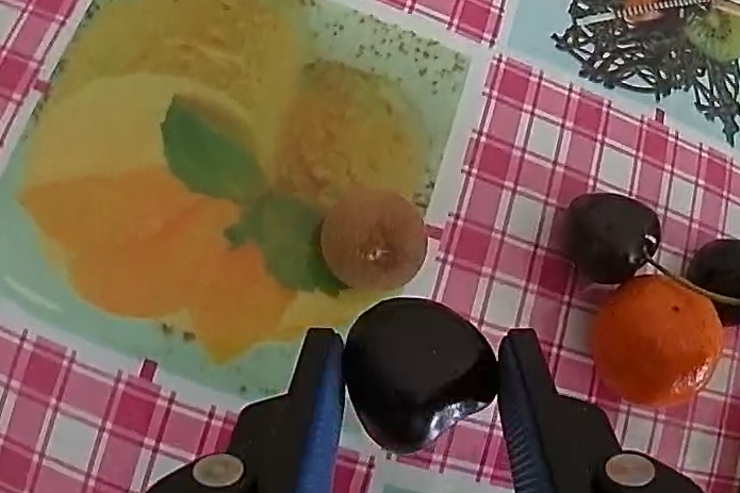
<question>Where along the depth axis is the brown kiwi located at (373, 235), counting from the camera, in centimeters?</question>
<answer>about 15.0 centimeters</answer>
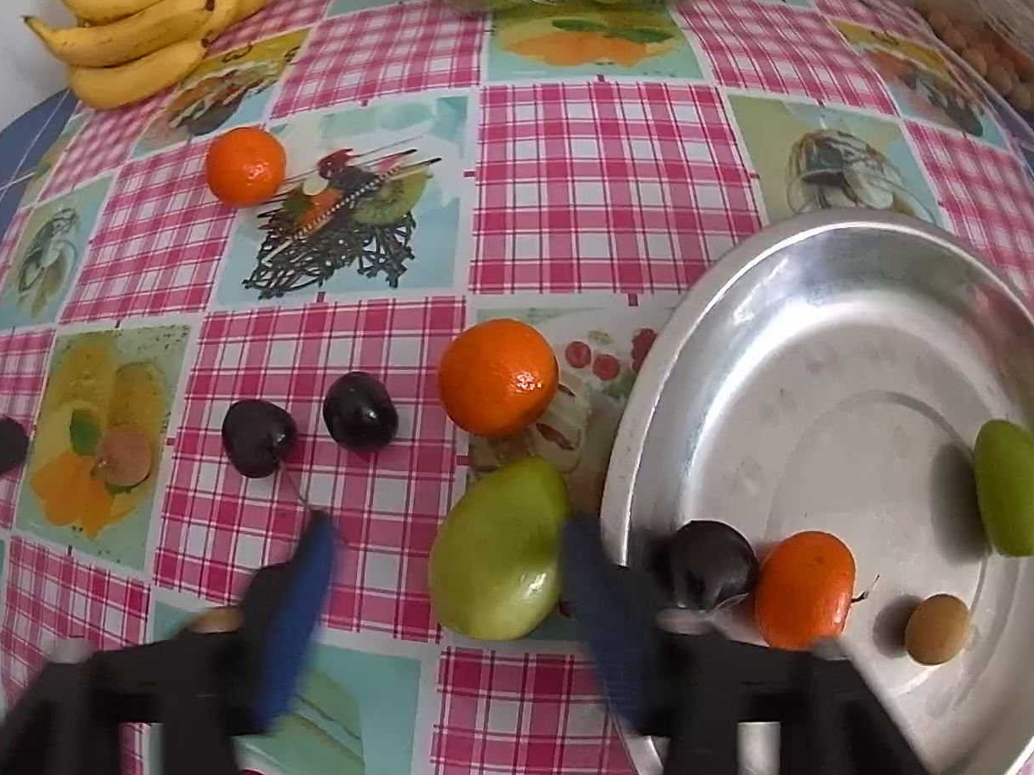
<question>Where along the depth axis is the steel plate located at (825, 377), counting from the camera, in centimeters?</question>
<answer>about 15.1 centimeters</answer>
